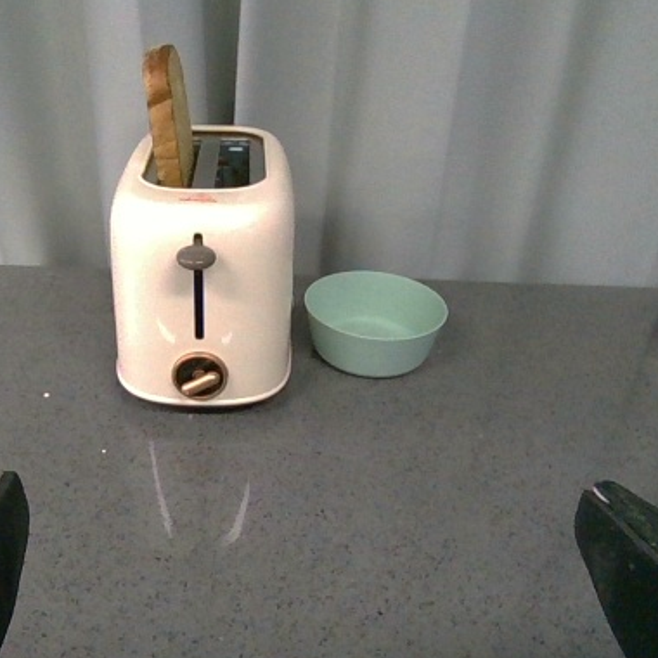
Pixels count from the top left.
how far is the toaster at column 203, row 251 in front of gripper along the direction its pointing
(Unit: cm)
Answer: I'd say 33.0 cm.
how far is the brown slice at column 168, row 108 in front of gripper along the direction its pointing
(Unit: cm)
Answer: I'd say 42.5 cm.
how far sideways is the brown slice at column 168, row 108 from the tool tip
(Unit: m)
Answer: Best guess: 0.054 m to the left.
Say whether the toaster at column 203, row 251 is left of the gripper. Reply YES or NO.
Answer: YES
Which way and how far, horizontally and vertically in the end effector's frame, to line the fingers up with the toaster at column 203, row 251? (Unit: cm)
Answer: Move 2.8 cm to the left and 9.1 cm down.
